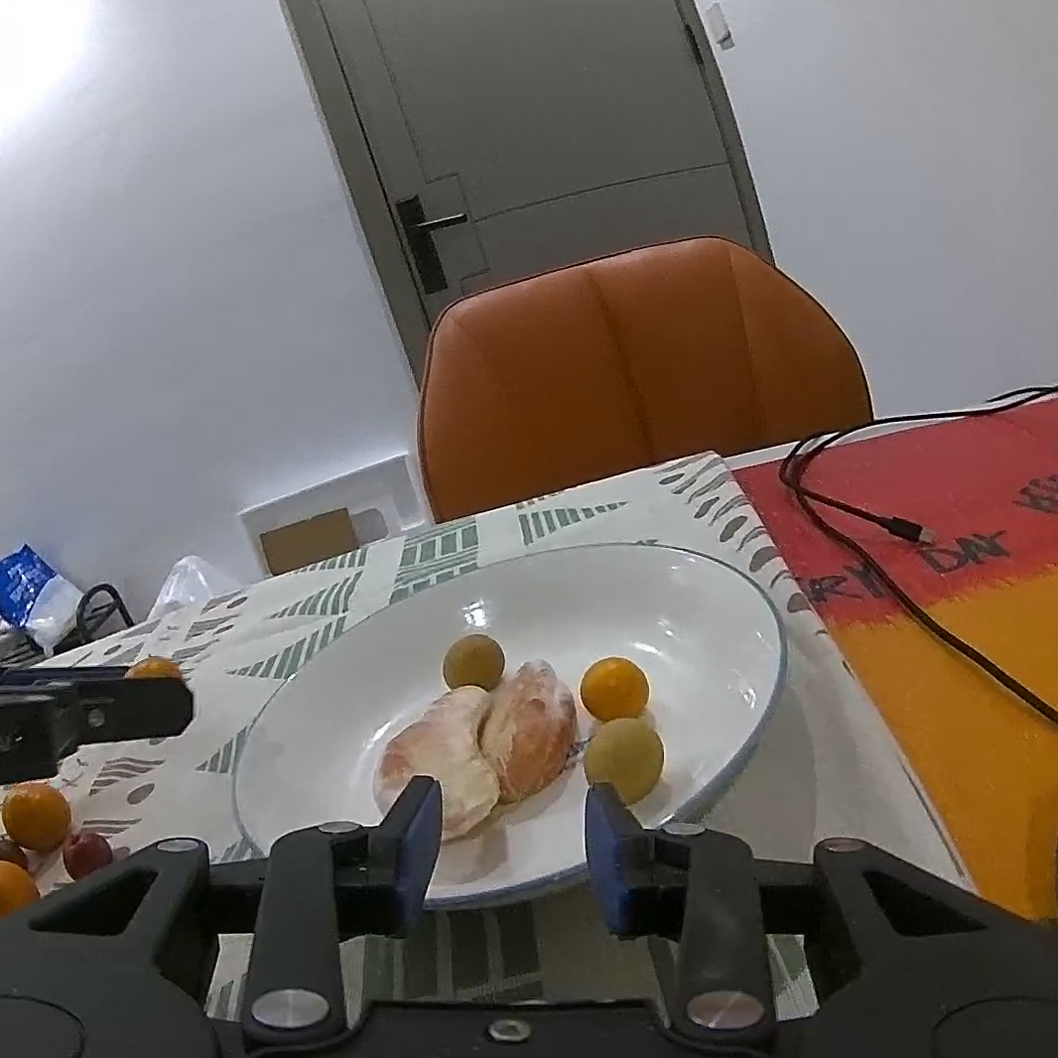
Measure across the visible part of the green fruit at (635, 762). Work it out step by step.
True size ≈ 2.5 cm
Opposite edges: (591, 737), (660, 777)
Size in pixels = √((660 − 591)² + (777 − 737)²) = 80 px
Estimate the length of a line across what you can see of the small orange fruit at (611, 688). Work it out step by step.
True size ≈ 2.5 cm
Opposite edges: (581, 693), (648, 683)
Size in pixels = √((648 − 581)² + (693 − 683)²) = 68 px
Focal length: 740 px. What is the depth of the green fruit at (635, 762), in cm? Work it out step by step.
Distance = focal length × true size / size in pixels = 740 × 2.5 / 80 = 23.1 cm
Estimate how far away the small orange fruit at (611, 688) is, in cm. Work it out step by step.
Distance = focal length × true size / size in pixels = 740 × 2.5 / 68 = 27.2 cm
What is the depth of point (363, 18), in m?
1.258
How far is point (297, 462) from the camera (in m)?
1.750
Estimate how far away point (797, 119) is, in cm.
108.6
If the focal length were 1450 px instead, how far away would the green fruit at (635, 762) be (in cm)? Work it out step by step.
Distance = focal length × true size / size in pixels = 1450 × 2.5 / 80 = 45.3 cm
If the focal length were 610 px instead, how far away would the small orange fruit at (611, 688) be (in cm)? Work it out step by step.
Distance = focal length × true size / size in pixels = 610 × 2.5 / 68 = 22.4 cm
